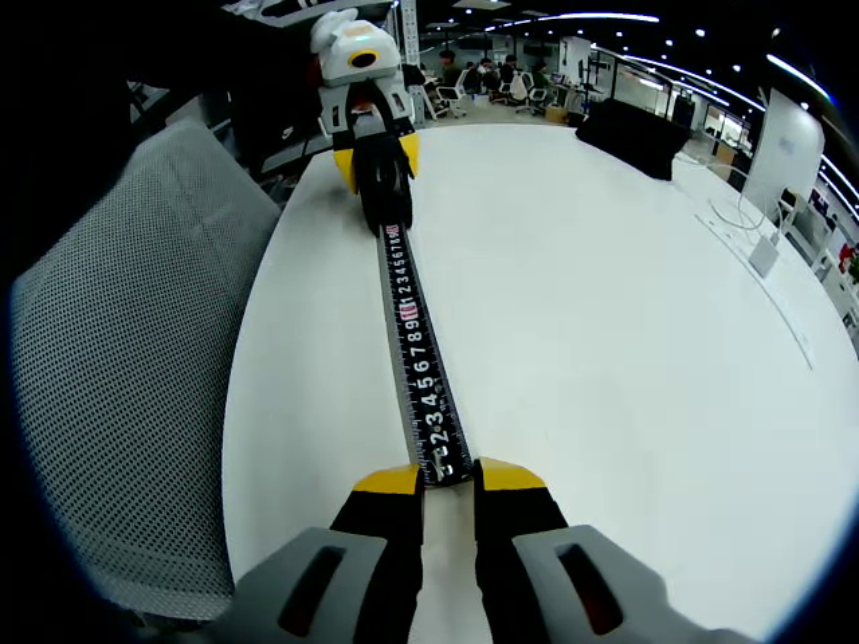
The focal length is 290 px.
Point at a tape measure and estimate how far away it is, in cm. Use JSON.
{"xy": [439, 448], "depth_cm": 12.3}
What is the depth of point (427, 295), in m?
0.194
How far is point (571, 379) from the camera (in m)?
0.148
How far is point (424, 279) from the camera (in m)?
0.204
